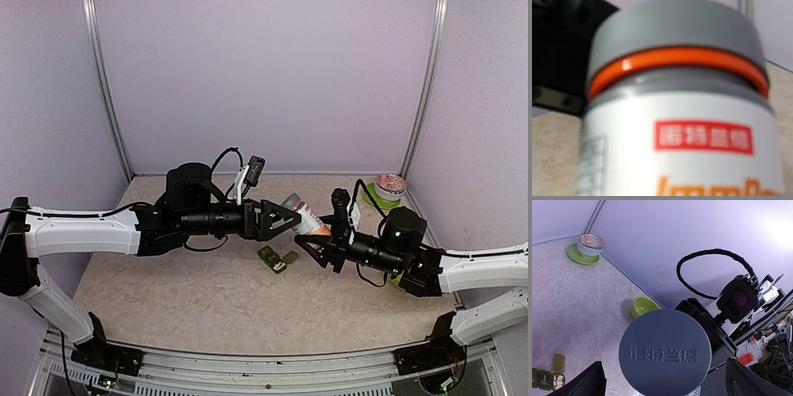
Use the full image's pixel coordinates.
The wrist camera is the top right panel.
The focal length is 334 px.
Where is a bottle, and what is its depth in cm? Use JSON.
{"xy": [681, 168], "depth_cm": 5.8}
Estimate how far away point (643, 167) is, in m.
0.06
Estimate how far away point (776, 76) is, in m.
0.77
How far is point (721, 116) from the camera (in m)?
0.06
